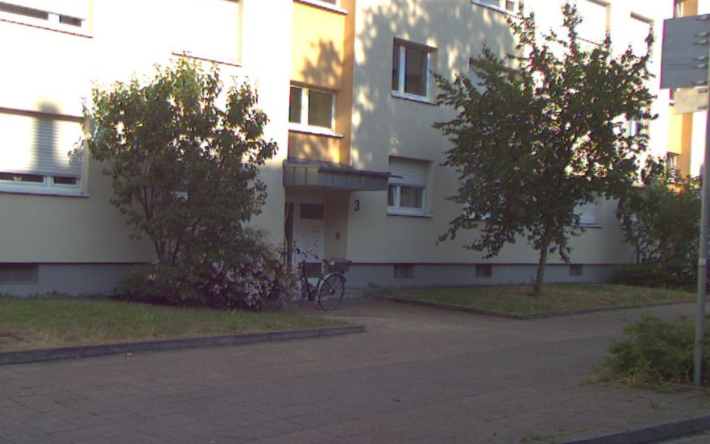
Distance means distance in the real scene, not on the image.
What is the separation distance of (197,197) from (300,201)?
5.69 m

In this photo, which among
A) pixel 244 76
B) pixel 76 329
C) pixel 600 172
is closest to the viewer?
pixel 76 329

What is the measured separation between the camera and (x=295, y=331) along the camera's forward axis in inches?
434

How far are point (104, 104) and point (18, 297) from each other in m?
3.37

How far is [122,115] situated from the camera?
12.8m

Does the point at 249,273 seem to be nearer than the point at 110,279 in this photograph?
Yes

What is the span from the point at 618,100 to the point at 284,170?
6.56m

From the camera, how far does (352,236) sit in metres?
18.9

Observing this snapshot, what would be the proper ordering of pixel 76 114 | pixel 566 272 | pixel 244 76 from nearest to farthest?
pixel 76 114, pixel 244 76, pixel 566 272

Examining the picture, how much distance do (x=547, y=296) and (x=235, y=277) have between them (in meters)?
8.88

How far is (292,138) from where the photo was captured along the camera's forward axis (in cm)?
1784

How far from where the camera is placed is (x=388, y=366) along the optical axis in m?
9.05

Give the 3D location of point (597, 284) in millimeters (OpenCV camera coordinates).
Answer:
(6521, 1667, 24060)

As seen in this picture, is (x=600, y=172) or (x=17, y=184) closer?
(x=17, y=184)

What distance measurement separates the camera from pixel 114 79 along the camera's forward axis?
45.8 feet

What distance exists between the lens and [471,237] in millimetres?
22265

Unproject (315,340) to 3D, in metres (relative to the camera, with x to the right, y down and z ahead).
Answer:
(-0.53, 1.52, 10.75)

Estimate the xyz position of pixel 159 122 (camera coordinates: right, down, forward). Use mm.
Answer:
(-3042, -1503, 12234)

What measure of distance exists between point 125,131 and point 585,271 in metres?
18.4

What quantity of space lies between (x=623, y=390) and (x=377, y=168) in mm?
11256

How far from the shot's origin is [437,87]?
21177mm

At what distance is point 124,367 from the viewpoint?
25.8 feet

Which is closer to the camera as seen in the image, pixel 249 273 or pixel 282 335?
pixel 282 335
